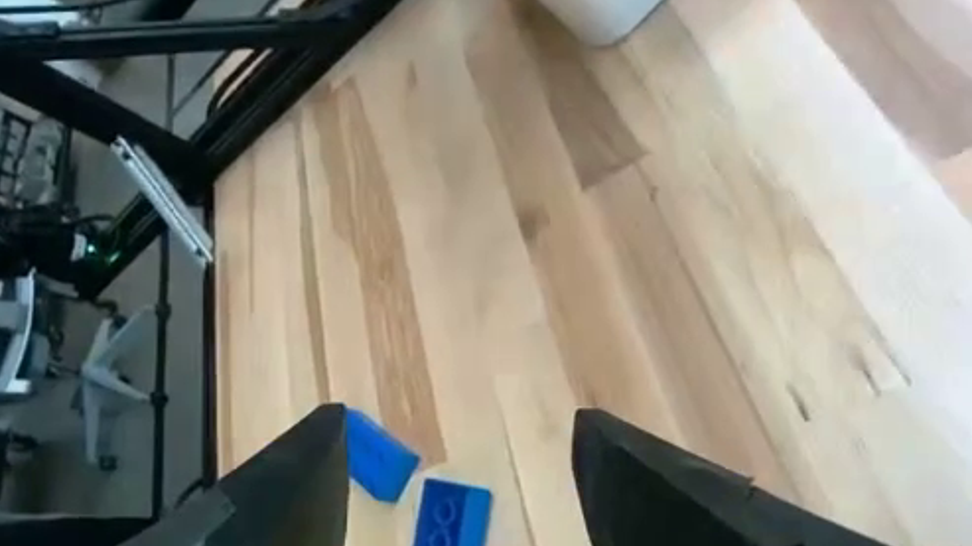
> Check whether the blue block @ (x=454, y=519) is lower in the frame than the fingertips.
yes
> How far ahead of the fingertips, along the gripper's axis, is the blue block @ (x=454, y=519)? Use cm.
about 18.3 centimeters
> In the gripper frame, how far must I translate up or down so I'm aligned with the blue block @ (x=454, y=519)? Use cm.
15.9 centimeters down
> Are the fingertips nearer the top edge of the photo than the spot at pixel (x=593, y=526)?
yes
